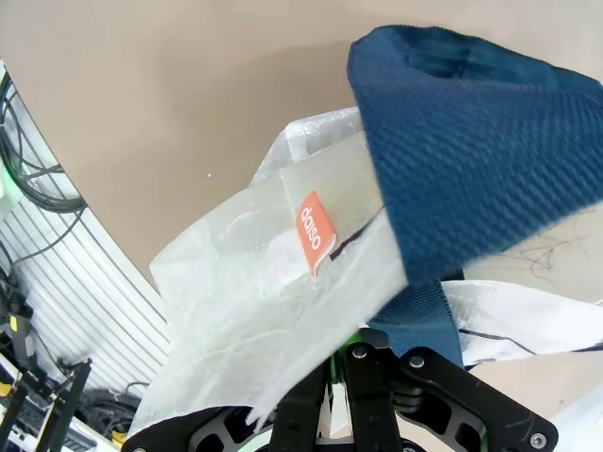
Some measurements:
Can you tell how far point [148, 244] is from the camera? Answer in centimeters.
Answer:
27.9
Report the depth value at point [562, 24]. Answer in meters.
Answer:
0.226
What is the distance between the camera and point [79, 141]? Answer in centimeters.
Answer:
23.6
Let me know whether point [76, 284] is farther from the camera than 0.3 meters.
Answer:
Yes
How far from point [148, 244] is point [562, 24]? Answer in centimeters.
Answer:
45.3
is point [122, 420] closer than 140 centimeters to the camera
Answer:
Yes
